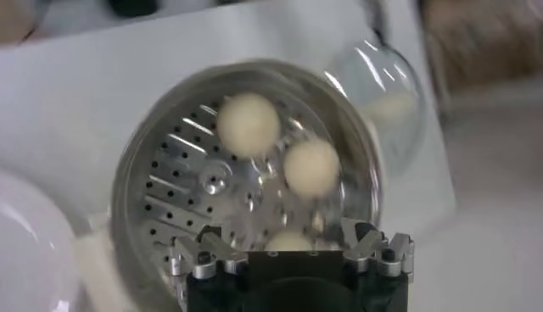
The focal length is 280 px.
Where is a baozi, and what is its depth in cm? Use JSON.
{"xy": [248, 125], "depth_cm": 30.5}
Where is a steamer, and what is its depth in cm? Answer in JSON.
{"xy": [162, 195], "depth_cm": 31.2}
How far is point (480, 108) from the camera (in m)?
1.35
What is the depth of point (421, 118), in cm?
66.7
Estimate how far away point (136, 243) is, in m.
0.30
